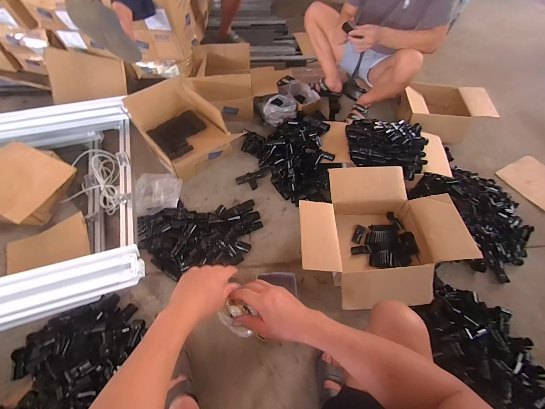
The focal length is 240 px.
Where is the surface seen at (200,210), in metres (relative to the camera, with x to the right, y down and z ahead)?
(-0.307, 0.026, 1.037)

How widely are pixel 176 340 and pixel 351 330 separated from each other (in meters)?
0.290

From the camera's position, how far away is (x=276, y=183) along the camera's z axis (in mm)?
1054

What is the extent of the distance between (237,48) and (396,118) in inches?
38.64

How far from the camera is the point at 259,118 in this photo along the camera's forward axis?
1349 mm

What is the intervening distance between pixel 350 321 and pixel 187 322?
2.270 feet

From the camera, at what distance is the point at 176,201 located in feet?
3.324

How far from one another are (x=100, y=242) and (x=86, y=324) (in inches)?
11.57

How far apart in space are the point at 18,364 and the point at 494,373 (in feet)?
4.635

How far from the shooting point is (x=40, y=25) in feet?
3.420

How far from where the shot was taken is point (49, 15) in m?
0.989

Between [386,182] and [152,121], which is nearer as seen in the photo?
[386,182]

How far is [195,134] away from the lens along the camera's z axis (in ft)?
3.737

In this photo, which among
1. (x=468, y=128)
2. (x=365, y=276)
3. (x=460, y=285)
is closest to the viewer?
(x=365, y=276)

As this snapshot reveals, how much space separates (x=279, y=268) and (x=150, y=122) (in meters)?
0.873

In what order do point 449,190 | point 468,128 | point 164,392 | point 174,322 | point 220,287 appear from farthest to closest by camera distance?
point 468,128 → point 449,190 → point 220,287 → point 174,322 → point 164,392

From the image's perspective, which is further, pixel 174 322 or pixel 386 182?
pixel 386 182

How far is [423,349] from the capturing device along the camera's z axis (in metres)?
0.451

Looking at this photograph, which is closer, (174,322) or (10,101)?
(174,322)

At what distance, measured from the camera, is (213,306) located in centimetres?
43.1

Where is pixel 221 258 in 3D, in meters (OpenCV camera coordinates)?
(-0.191, 0.202, 0.910)

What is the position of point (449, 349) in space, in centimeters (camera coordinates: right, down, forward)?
(53.6, 44.1, 73.4)

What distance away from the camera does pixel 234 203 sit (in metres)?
1.070
